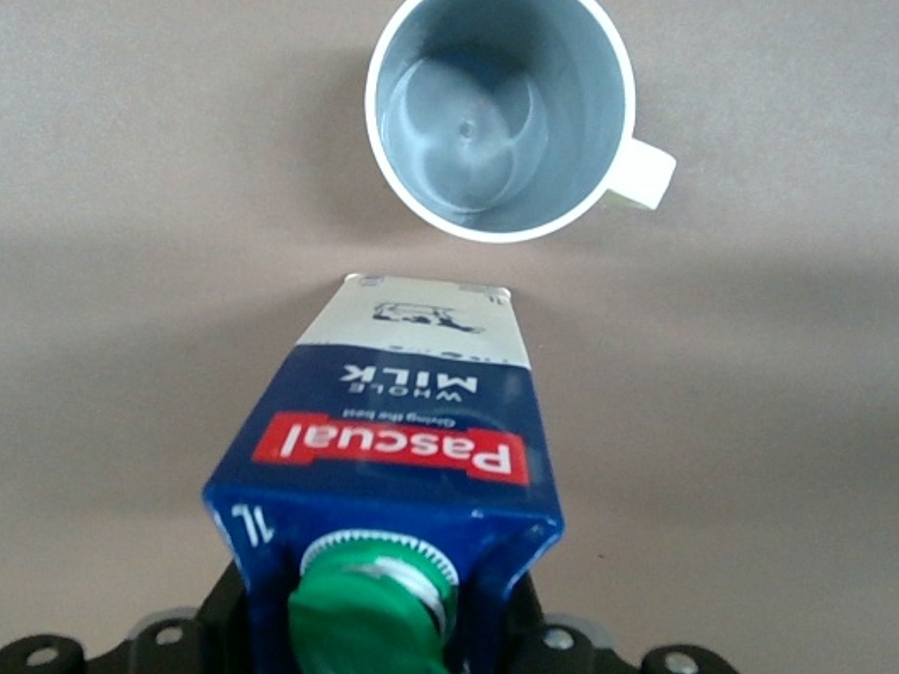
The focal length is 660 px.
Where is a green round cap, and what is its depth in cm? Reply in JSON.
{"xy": [366, 630], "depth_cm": 11.2}
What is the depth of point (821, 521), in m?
0.347
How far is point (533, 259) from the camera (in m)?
0.307
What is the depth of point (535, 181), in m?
0.278
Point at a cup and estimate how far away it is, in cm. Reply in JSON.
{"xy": [503, 94], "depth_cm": 28.5}
